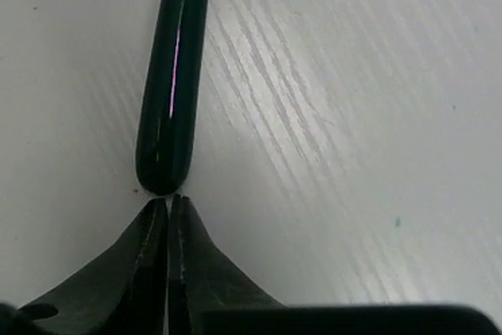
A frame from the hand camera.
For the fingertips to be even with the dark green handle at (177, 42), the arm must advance 3 cm.
